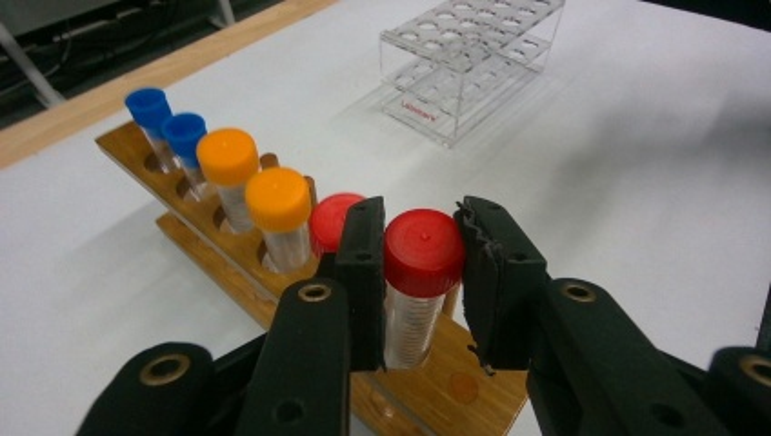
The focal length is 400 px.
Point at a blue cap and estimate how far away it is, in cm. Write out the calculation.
Pixel: (182, 129)
Endpoints: (184, 113), (184, 166)
Apparent size = 166 - 113 = 53 px
Physical size ~ 2.1 cm
Distance = focal length * physical size / apparent size = 400 * 2.1 / 53 = 15.8 cm
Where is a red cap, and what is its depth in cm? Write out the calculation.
Pixel: (424, 242)
Endpoints: (423, 209), (423, 297)
Apparent size = 297 - 209 = 88 px
Physical size ~ 2.0 cm
Distance = focal length * physical size / apparent size = 400 * 2.0 / 88 = 9.1 cm
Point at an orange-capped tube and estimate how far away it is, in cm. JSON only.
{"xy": [226, 149], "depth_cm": 14.2}
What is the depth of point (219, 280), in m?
0.235
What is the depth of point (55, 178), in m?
0.314
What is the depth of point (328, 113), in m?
0.362
